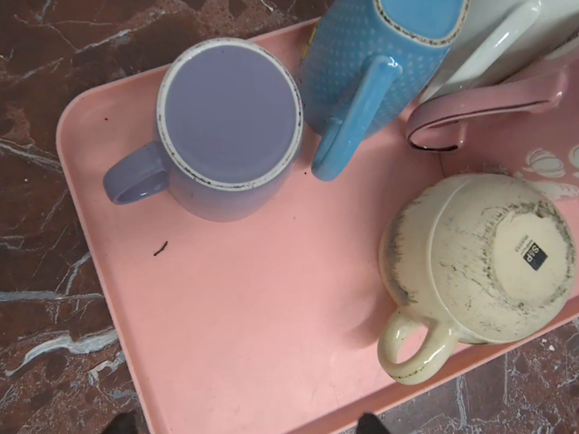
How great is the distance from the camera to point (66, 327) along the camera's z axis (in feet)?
0.747

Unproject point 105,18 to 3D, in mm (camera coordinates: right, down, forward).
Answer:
(-137, -137, 255)

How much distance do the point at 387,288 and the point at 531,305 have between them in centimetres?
8.5

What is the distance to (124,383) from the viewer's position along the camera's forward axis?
23.3cm

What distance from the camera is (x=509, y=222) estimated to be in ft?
0.668

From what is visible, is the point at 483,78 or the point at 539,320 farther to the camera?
the point at 483,78

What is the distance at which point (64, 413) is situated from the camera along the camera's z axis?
0.728ft

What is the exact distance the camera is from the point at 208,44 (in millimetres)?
178

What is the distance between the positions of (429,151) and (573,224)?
0.137m

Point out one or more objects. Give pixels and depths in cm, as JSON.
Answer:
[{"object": "purple mug", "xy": [229, 120], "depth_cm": 17.8}]

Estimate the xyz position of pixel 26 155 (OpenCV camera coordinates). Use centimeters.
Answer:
(-18.6, -4.1, 23.3)

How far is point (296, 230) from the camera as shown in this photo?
0.880 ft

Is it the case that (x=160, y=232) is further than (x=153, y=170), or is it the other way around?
(x=160, y=232)

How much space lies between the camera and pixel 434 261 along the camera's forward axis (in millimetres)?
211

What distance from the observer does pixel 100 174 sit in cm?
24.0

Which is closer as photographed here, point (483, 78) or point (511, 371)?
point (483, 78)

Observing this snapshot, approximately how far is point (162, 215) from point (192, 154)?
0.091m

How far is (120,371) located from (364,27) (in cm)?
24.9
